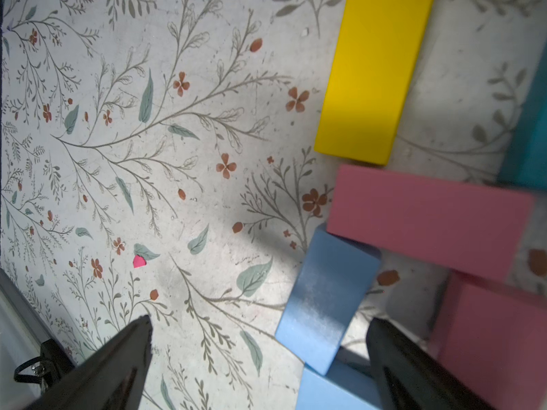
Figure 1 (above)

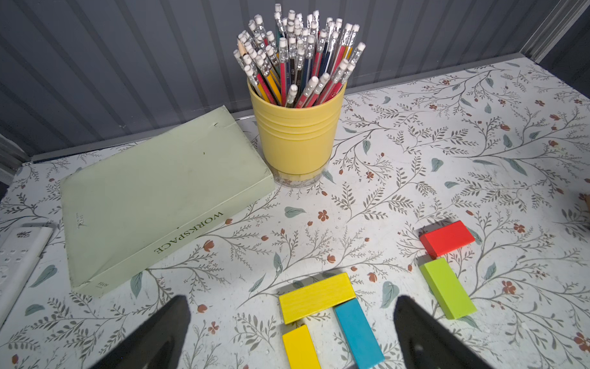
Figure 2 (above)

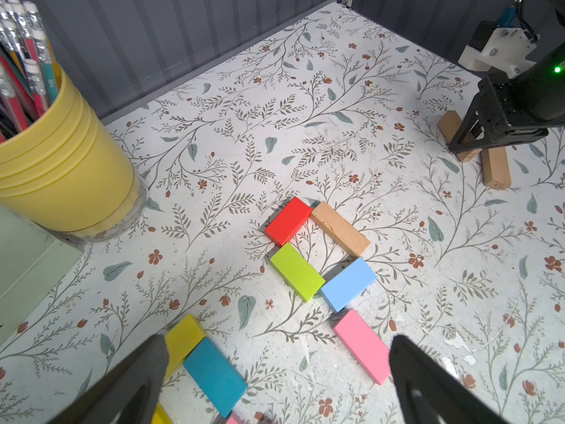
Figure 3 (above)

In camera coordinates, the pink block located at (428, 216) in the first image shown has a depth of 8.7cm.
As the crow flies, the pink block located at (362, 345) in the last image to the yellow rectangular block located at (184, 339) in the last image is 17.7cm.
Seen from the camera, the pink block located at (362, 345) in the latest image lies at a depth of 23.8cm.
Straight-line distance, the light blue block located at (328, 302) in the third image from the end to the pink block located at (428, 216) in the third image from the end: 5.3cm.
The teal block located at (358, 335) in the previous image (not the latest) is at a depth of 24.3cm.
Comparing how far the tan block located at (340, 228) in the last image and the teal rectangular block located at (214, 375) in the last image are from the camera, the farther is the tan block.
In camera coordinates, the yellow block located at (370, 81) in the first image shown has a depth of 9.0cm.
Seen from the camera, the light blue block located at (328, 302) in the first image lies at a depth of 10.7cm.
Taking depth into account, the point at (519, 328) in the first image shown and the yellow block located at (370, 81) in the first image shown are 9.5cm apart.
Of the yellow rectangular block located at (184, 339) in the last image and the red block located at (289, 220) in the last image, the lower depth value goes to the yellow rectangular block.
